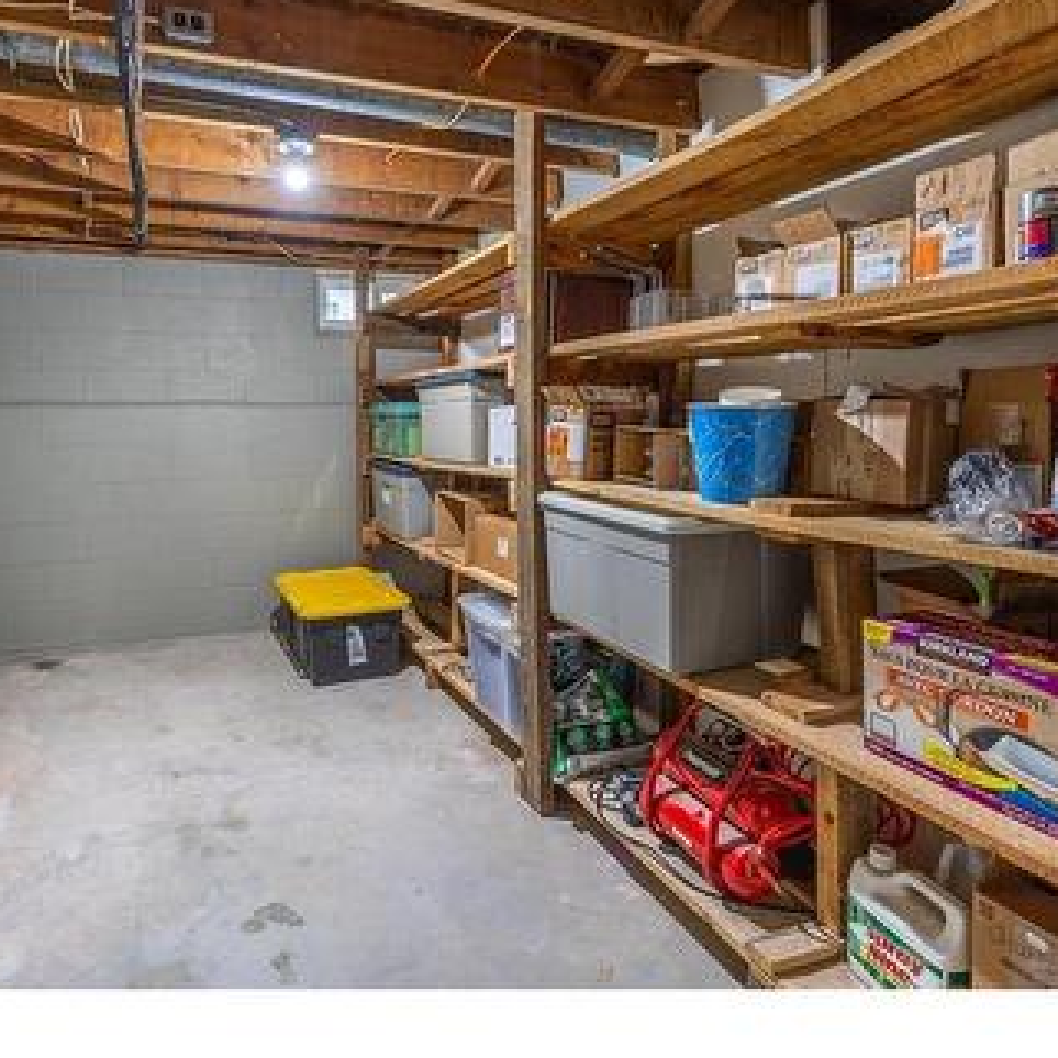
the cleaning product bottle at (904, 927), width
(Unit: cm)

20.8 cm

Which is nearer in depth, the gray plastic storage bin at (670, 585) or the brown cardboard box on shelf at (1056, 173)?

the brown cardboard box on shelf

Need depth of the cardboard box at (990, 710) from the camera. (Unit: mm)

1305 mm

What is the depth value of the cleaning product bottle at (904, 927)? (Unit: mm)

1440 mm

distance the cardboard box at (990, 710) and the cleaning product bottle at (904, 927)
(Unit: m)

0.422 m

